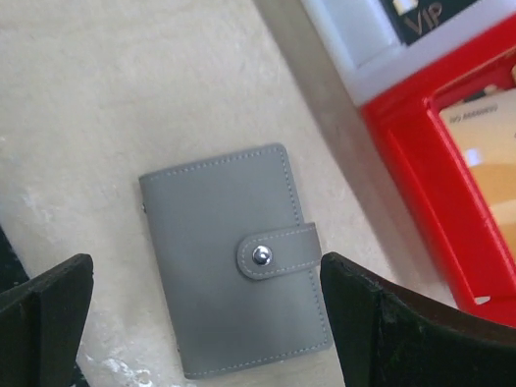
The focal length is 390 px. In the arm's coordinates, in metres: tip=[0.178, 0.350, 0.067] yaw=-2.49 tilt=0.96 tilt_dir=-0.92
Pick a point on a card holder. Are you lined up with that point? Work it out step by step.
Card holder: pixel (237, 251)
Going straight down, the gripper lands at: (206, 258)
Error right in the picture ≈ 0.015 m
Error up in the picture ≈ 0.002 m
Picture right, in the arm's axes = (cos(yaw), sin(yaw)) = (cos(-2.49), sin(-2.49)) = (-0.795, -0.606)
Picture up, in the arm's axes = (-sin(yaw), cos(yaw)) = (0.606, -0.795)
Move = error right × picture right + error up × picture up = 0.015 × (-0.795, -0.606) + 0.002 × (0.606, -0.795) = (-0.011, -0.011) m
Goal = tip + move = (0.178, 0.350) + (-0.011, -0.011) = (0.167, 0.339) m
Distance to move = √((-0.011)² + (-0.011)²) = 0.016 m
Lined up (within 0.02 m)? 0.016 < 0.02, so yes
